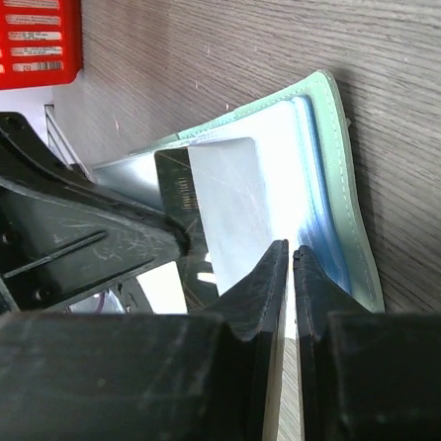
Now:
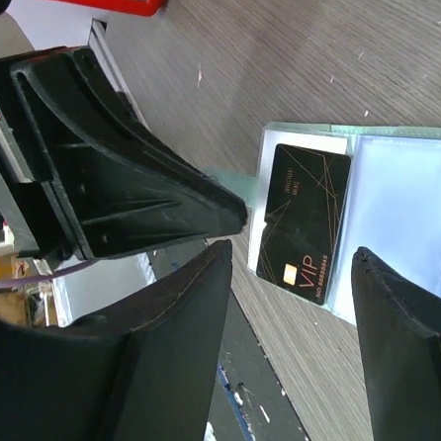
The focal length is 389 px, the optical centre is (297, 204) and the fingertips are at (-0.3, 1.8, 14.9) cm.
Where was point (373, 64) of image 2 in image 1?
[218, 56]
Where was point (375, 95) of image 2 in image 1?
[228, 85]
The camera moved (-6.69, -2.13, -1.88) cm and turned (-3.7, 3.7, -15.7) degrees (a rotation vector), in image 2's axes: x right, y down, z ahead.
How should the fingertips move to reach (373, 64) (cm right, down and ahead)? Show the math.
In image 1: (218, 56)
Lens distortion: small
With the camera's turn undone = (218, 56) rotated by (3.7, -3.7, 15.7) degrees = (238, 5)
Disparity in x = 238 - 373 = -135 px
Pixels from centre = 238 - 297 = -59 px
Depth = (focal length · move right - pixels from centre · move ahead) / disparity = (389 · (-6.69) - (-59) · (-1.88)) / (-135) = (-2602.41 - 110.92) / (-135) = -2713.33 / (-135) = 20.1 cm
Right of the camera = (x - centre x) · depth / focal length = (373 - 297) · 20.1 / 389 = 3.9 cm
Down from the camera = (y - centre y) · depth / focal length = (64 - 204) · 20.1 / 389 = -7.2 cm
From the fingertips = (right, down, depth) - fingertips = (3.9, -7.2, 20.1) - (-0.3, 1.8, 14.9) = (4.2, -9.0, 5.2) cm
If I closed now, would that point be between the fingertips? no
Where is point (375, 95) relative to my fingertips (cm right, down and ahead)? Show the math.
In image 1: (228, 85)
Lens distortion: small
With the camera's turn undone = (228, 85) rotated by (3.7, -3.7, 15.7) degrees = (240, 37)
Disparity in x = 240 - 375 = -135 px
Pixels from centre = 240 - 297 = -57 px
Depth = (focal length · move right - pixels from centre · move ahead) / disparity = (389 · (-6.69) - (-57) · (-1.88)) / (-135) = (-2602.41 - 107.16) / (-135) = -2709.57 / (-135) = 20.1 cm
Right of the camera = (x - centre x) · depth / focal length = (375 - 297) · 20.1 / 389 = 4.0 cm
Down from the camera = (y - centre y) · depth / focal length = (95 - 204) · 20.1 / 389 = -5.6 cm
From the fingertips = (right, down, depth) - fingertips = (4.0, -5.6, 20.1) - (-0.3, 1.8, 14.9) = (4.3, -7.4, 5.2) cm
If I closed now, would that point be between the fingertips? no
